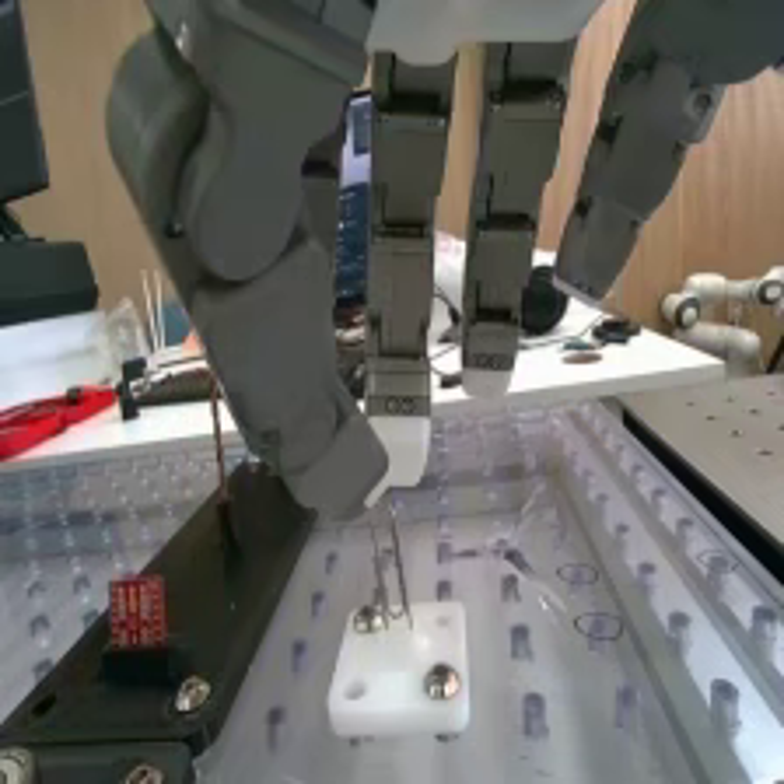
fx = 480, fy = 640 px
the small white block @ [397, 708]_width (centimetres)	3.9
